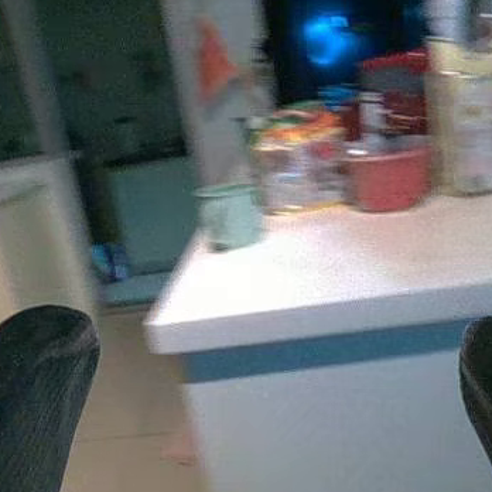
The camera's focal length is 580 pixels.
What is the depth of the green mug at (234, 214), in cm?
73.7
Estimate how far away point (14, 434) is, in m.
0.07
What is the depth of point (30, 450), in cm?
7.4
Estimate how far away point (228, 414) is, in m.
0.56
